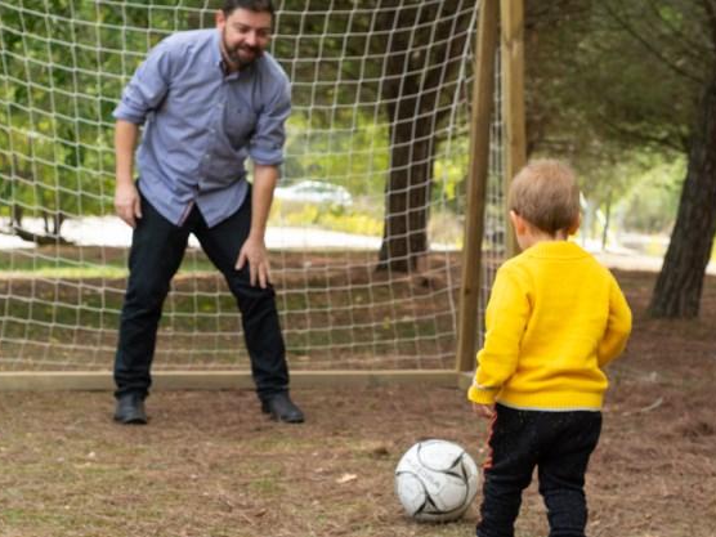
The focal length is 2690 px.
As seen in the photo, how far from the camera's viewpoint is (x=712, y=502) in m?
9.34

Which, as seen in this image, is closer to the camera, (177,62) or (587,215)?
(177,62)

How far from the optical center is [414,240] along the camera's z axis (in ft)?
72.5

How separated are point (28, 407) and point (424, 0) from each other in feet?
30.5

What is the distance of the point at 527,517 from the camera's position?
29.2 ft

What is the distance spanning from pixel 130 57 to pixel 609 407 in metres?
6.78

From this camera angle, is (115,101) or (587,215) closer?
(115,101)

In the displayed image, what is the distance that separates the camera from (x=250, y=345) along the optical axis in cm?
1235

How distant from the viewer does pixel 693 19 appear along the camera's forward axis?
70.6 ft

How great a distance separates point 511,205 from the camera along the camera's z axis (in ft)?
23.9

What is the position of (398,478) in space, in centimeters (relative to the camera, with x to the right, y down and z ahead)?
(13, 68, 867)

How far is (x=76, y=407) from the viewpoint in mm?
12816

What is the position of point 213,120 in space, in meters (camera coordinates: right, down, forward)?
(-0.64, -0.66, 11.89)

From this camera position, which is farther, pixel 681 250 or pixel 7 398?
pixel 681 250

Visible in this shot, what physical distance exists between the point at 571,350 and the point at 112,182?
18710 millimetres

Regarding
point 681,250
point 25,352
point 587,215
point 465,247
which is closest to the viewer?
point 465,247

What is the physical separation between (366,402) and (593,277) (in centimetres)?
648

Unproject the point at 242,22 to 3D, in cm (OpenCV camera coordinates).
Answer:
(-49, -105, 1142)

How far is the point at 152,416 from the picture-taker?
1252 cm

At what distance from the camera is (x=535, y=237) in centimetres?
729

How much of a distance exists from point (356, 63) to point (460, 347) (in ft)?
40.8

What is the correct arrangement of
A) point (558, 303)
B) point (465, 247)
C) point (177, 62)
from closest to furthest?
point (558, 303) < point (177, 62) < point (465, 247)

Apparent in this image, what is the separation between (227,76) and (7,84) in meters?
5.33
